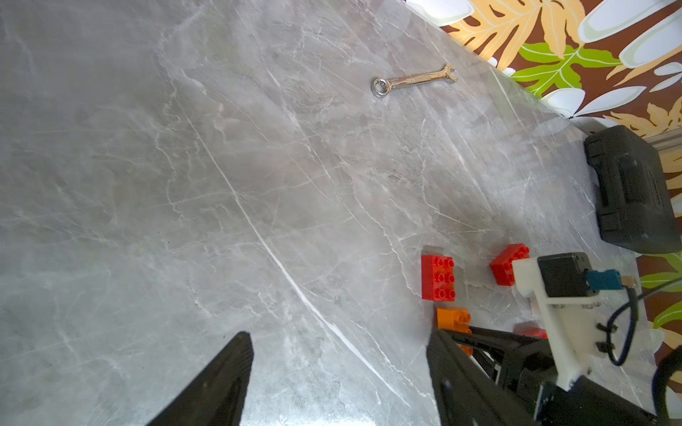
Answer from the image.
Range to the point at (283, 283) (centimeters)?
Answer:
about 22.1 cm
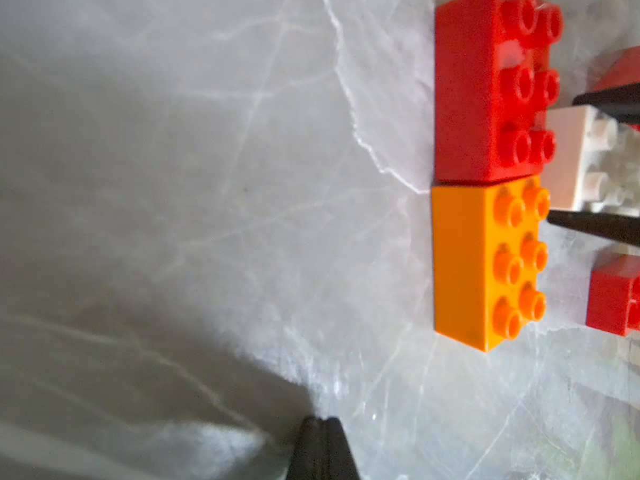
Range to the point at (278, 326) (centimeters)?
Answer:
about 8.8 cm
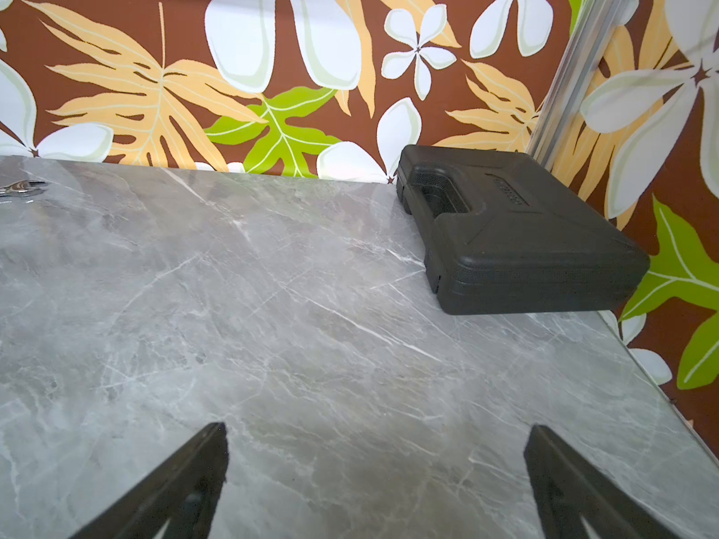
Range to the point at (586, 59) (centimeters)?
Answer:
about 37.5 cm
